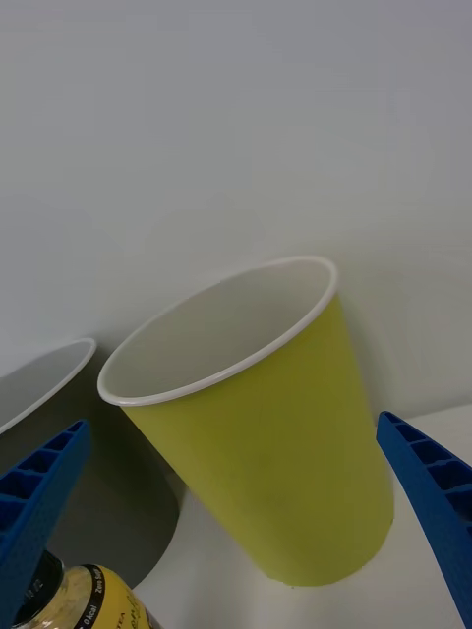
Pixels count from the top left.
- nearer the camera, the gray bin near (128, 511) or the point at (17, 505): The point at (17, 505)
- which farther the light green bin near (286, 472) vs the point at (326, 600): The point at (326, 600)
